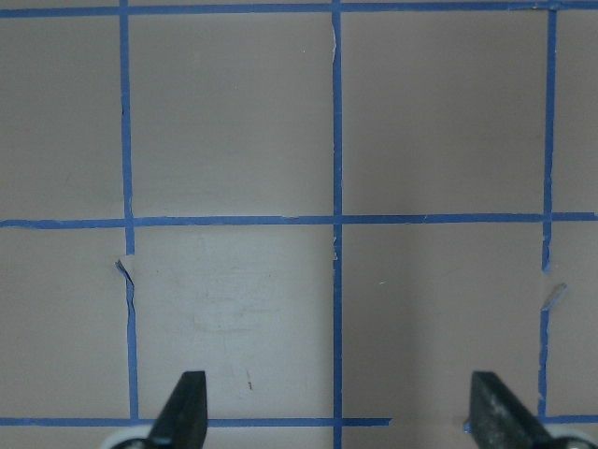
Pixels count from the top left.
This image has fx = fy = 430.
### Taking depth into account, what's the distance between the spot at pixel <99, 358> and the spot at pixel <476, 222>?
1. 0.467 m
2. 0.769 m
1

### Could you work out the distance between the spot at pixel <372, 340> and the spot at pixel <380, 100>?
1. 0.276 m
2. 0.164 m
1

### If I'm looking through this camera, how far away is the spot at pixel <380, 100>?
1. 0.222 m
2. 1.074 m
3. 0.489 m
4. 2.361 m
3

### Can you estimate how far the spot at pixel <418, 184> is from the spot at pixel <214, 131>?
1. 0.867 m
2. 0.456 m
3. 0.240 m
3

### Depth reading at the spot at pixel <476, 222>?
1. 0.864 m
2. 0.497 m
2

